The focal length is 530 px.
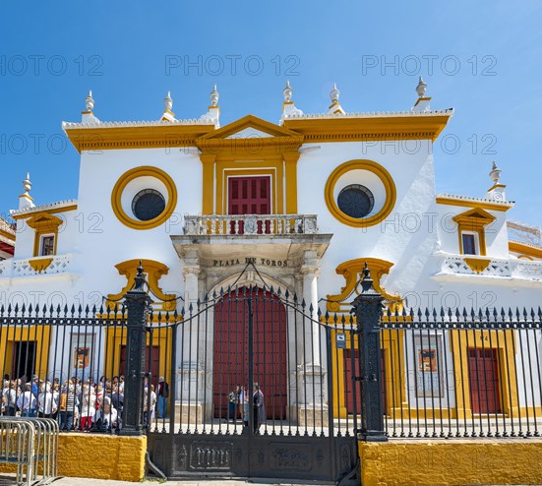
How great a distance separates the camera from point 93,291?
1649cm

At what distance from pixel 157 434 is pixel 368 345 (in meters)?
3.55

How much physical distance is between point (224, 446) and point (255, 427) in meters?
0.58

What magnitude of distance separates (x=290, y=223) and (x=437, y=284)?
16.3 feet

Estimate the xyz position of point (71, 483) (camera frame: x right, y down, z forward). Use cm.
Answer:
(-286, 344, 757)

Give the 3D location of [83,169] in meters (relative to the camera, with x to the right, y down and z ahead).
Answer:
(-6.26, -2.45, 17.55)

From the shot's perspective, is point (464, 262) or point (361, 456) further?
point (464, 262)

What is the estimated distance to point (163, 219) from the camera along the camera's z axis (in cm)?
1691

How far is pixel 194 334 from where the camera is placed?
47.7ft

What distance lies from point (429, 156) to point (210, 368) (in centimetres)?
962

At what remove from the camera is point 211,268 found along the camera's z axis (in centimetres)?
1601

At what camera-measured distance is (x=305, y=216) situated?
1501 centimetres

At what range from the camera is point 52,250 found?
60.0ft

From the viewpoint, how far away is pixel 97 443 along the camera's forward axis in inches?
313

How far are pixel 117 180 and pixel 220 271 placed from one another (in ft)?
15.7

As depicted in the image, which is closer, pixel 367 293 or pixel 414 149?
pixel 367 293

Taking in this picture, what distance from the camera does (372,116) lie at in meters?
17.0

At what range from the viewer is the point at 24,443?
7686mm

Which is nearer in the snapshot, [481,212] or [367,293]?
[367,293]

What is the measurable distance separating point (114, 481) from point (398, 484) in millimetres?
4146

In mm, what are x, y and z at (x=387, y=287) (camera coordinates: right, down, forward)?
(3531, 1360, 16217)
